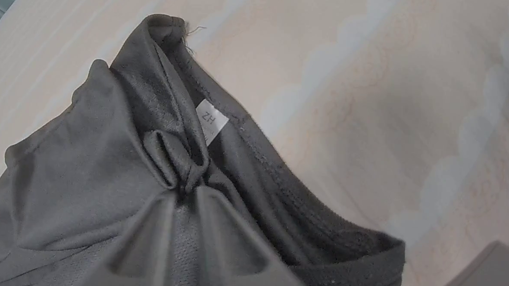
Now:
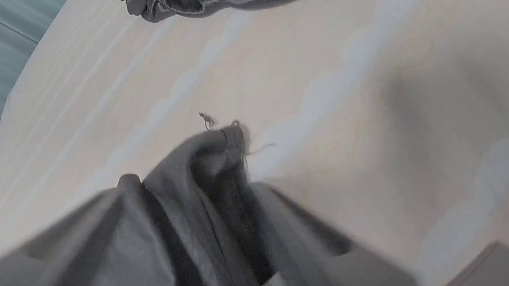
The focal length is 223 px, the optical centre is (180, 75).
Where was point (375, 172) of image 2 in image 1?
[267, 33]
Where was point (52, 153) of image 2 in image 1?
[24, 87]
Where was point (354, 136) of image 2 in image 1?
[254, 16]
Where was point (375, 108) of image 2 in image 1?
[269, 1]
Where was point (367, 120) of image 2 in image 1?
[263, 7]
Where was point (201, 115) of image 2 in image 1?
hidden
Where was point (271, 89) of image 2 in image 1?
[206, 0]
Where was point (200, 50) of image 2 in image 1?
out of view
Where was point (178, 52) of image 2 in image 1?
out of view
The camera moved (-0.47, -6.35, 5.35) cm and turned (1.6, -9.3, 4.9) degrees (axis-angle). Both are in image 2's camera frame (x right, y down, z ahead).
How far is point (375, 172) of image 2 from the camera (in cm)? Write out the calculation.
Same point in image 1: (267, 33)
Lens distortion: too large to triangulate
Estimated depth ≈ 6.3 cm
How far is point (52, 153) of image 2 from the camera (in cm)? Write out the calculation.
Same point in image 1: (24, 87)
Lens distortion: too large to triangulate
Estimated depth ≈ 27.2 cm
